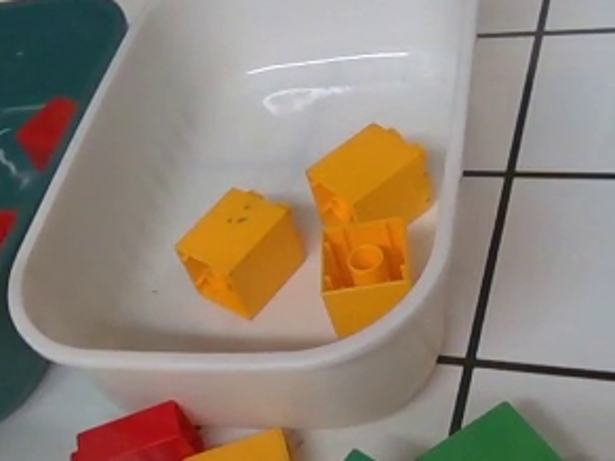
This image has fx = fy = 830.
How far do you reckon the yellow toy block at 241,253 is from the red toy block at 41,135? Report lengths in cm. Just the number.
15.5
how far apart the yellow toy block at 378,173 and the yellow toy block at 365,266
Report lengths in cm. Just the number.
5.0
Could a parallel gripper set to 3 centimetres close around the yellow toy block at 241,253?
no
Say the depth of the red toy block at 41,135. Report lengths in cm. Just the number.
41.9
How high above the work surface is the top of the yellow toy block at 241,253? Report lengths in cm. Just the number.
3.4
